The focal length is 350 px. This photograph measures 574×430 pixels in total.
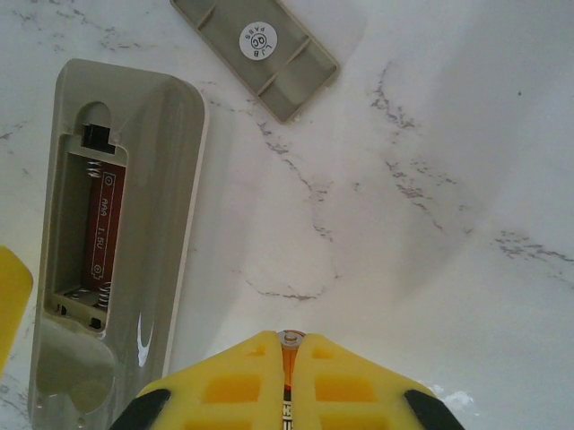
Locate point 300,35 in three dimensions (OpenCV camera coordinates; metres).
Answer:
(0.004, -0.052, 0.101)

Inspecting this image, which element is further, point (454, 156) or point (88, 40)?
point (88, 40)

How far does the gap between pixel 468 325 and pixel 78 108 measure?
0.413 feet

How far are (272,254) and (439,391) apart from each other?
0.064 metres

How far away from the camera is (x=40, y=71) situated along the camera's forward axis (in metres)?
0.128

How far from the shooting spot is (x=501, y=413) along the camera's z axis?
3.91 inches

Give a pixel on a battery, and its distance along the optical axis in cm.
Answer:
(289, 357), 7.7 cm

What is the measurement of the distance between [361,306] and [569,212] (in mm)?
60

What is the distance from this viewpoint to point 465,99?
0.093 metres

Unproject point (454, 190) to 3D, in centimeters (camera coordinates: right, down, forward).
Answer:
(4.6, -0.8, 9.6)

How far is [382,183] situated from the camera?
0.101 meters

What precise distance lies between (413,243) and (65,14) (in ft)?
0.458

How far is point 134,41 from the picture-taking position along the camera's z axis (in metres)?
0.117

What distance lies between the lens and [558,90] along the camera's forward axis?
0.087 metres

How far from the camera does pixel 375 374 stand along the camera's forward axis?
7.0 centimetres

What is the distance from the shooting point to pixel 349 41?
99mm
